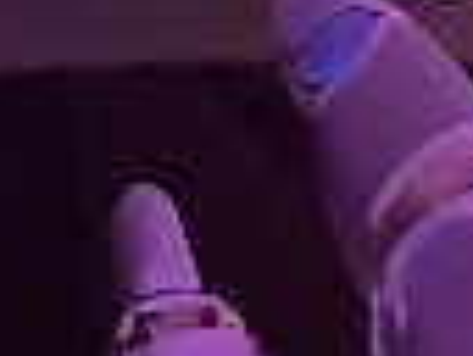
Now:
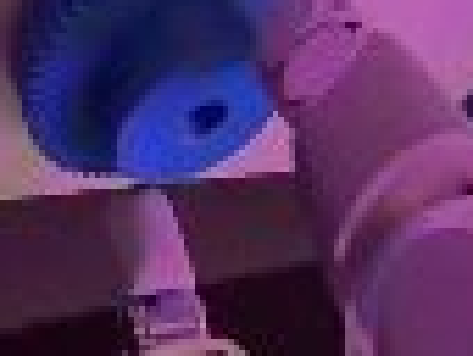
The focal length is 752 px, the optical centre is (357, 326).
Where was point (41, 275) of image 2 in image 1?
out of view
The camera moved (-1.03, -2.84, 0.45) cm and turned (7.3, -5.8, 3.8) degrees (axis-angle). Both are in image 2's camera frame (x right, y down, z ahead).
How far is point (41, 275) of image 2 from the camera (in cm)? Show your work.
Same point in image 1: out of view, so can't triangulate
Depth by eye ≈ 20.7 cm
